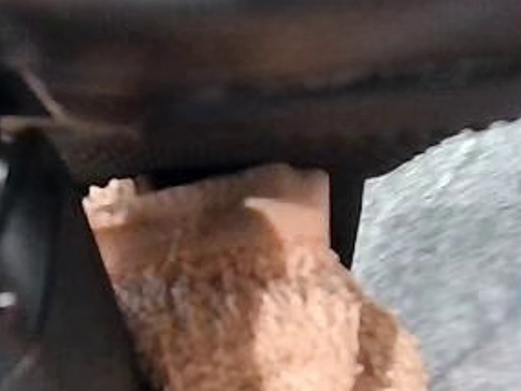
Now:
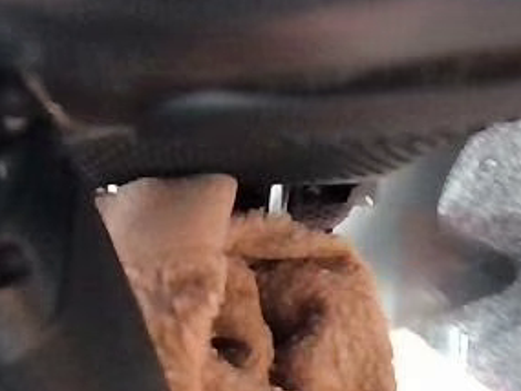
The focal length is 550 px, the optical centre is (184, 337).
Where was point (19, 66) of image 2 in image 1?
on the gripper
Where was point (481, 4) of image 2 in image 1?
on the gripper
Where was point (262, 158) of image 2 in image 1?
on the gripper
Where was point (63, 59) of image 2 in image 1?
on the gripper
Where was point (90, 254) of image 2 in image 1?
on the gripper
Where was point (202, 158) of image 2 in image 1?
on the gripper
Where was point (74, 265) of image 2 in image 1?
on the gripper
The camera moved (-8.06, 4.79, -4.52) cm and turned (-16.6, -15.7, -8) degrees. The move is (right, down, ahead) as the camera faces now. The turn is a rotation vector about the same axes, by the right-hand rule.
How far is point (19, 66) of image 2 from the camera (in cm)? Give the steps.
Match in image 1: it moves with the camera, so can't triangulate
Depth by eye ≈ 5.5 cm
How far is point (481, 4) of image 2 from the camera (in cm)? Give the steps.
Match in image 1: it moves with the camera, so can't triangulate
Depth by eye ≈ 5.0 cm
